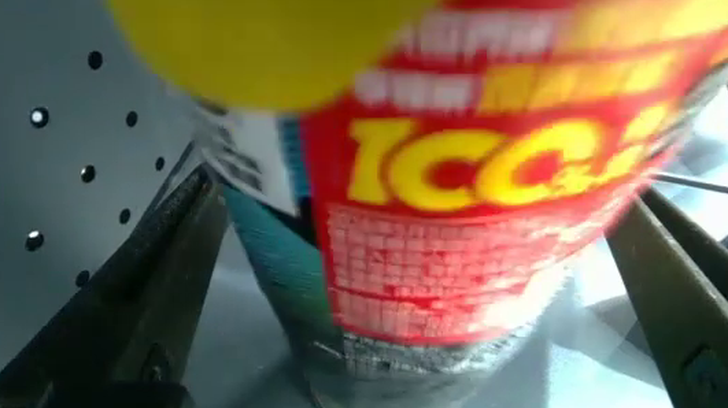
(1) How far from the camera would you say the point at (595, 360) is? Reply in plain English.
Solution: Along the camera's viewing axis, the point at (595, 360) is 199 mm out.
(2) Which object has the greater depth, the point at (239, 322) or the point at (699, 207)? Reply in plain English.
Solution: Of the point at (239, 322) and the point at (699, 207), the one with the larger depth is the point at (699, 207).
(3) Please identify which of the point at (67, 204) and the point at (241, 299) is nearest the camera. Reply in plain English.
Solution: Of the point at (67, 204) and the point at (241, 299), nearest the camera position is the point at (67, 204).
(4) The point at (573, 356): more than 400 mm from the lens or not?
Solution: no
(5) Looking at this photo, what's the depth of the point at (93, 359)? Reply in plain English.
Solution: The range from the camera to the point at (93, 359) is 68 mm.
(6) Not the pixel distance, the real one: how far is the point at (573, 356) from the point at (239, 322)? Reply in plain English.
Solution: The point at (573, 356) and the point at (239, 322) are 150 mm apart.
